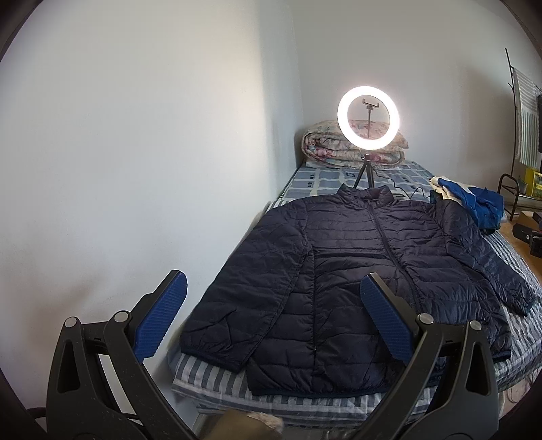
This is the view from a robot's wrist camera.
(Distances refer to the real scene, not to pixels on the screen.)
Distance, the point at (442, 246) to the point at (111, 193)? Answer in a sentence.
Answer:
Going straight from the point at (442, 246) to the point at (111, 193) covers 73.5 centimeters.
Which sits closer to the camera, the point at (350, 110) or the point at (201, 383), in this frame? Answer in a sentence.
Answer:
Of the point at (350, 110) and the point at (201, 383), nearest the camera position is the point at (201, 383).
Say the depth of the point at (177, 94). Answer in a sentence.
Answer:
From the viewpoint of this photo, the point at (177, 94) is 30.7 centimeters away.
Assess if the point at (300, 195) is at a larger distance from the camera than the point at (442, 246).
Answer:
Yep.
How distant is the point at (177, 94) from the point at (350, 110)? Answer in a sentence.
Answer:
The Euclidean distance from the point at (350, 110) to the point at (177, 94) measures 79.3 centimeters.
